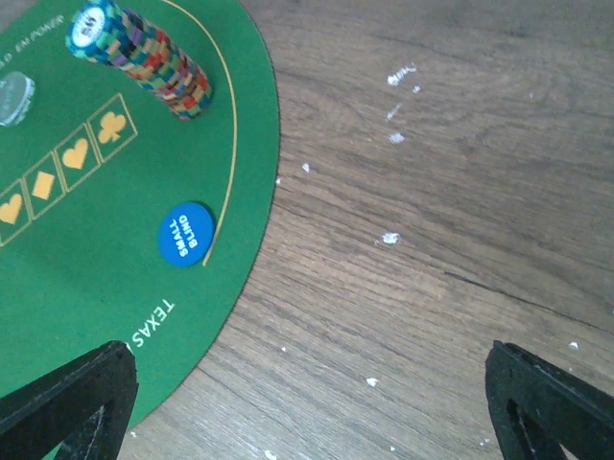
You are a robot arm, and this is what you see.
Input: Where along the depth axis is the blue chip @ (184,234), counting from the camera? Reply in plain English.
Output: The blue chip @ (184,234) has a depth from the camera of 11.0 inches.
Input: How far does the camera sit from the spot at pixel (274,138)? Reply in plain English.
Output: The distance between the lens and the spot at pixel (274,138) is 10.9 inches.
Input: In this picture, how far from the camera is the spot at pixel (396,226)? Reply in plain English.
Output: The depth at the spot at pixel (396,226) is 9.1 inches.
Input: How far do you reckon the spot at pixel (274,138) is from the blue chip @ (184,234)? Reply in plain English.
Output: distance from the spot at pixel (274,138) to the blue chip @ (184,234) is roughly 3.9 inches
